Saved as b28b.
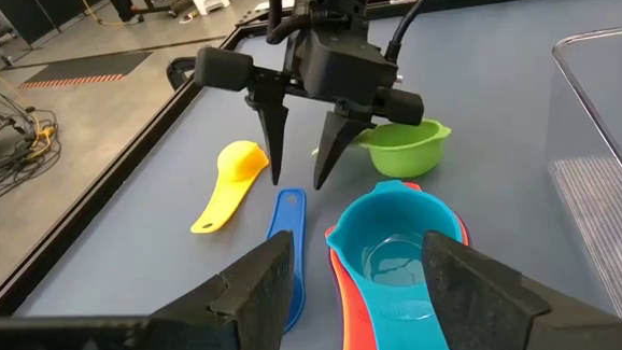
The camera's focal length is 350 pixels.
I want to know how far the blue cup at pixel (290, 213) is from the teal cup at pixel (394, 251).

11.2 cm.

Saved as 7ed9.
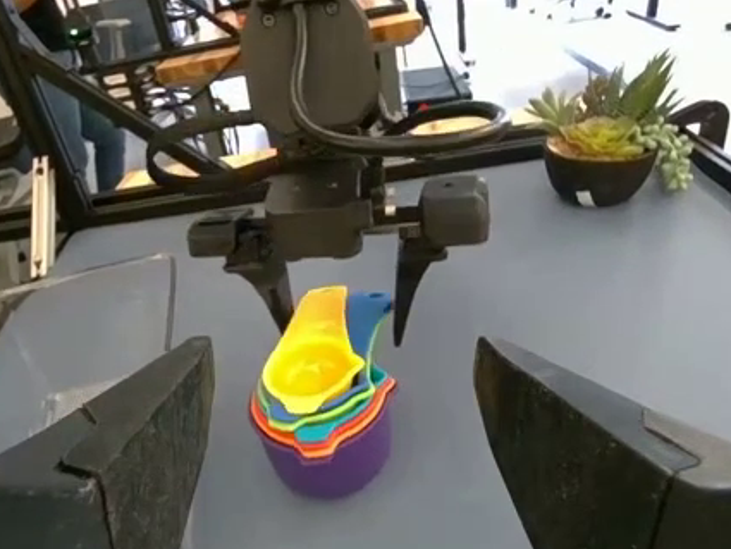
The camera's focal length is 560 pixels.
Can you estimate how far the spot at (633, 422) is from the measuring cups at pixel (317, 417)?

23.6 cm.

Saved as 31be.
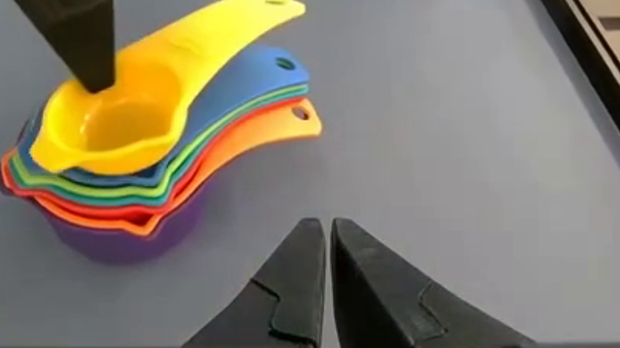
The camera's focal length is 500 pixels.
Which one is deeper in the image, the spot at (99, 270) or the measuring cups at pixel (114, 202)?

The spot at (99, 270).

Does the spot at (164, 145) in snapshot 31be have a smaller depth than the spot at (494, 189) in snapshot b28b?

Yes.

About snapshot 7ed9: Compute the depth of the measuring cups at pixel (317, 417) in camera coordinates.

29.7 cm.

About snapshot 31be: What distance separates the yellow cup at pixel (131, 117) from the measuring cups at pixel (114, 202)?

3.6 cm.

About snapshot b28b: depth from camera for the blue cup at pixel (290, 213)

31.4 cm.

